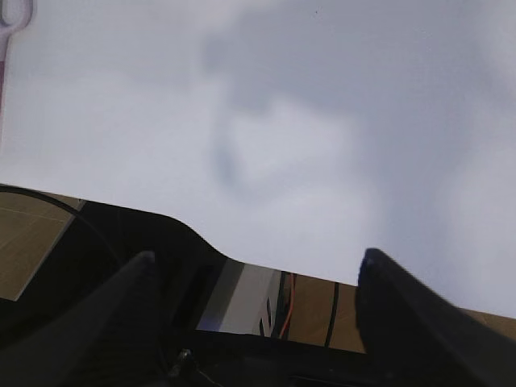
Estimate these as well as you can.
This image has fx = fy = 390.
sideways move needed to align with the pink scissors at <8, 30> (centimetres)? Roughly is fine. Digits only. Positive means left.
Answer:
+16
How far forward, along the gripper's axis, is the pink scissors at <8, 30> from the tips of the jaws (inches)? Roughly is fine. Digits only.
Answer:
7
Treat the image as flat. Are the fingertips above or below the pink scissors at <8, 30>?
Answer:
below
